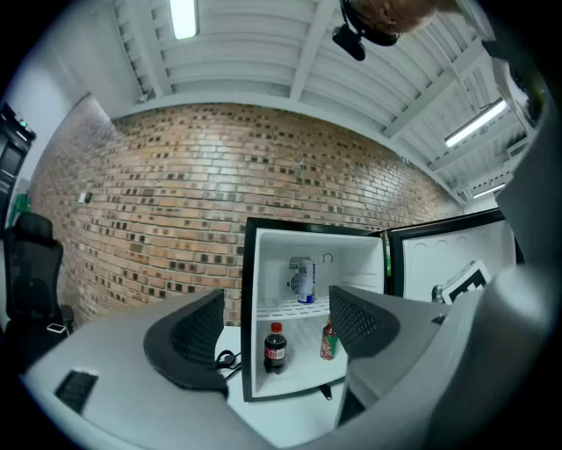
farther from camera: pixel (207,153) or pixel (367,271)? Pixel (207,153).
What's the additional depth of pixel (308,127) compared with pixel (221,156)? ~24.8 centimeters.
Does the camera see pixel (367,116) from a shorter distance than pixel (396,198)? No.
